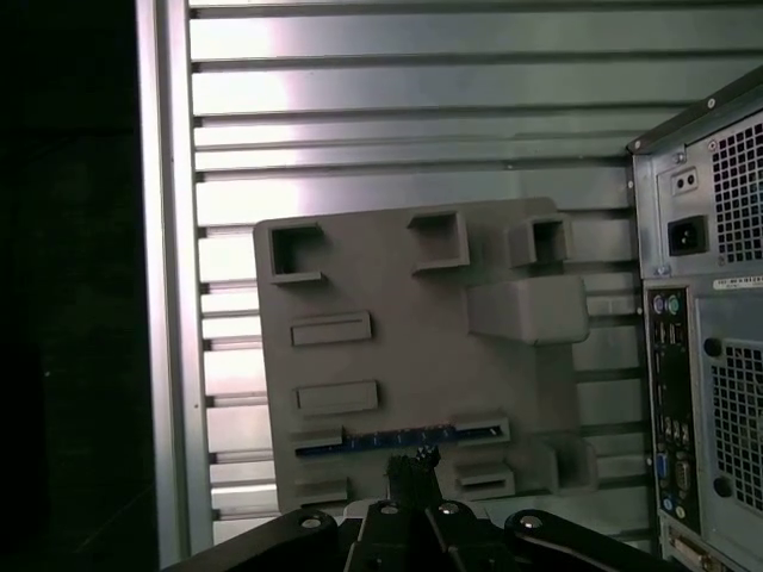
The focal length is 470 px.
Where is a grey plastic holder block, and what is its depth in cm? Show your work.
Location: (541, 238)
Endpoints: (506, 243), (572, 237)
Size in the image = √((572 − 506)² + (243 − 237)²) = 66 px
Real size ≈ 4.4 cm
Depth = focal length × real size ÷ size in the image = 470 × 4.4 ÷ 66 = 31.3 cm
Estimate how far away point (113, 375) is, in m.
1.086
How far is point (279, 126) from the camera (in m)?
0.334
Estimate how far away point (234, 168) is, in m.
0.332
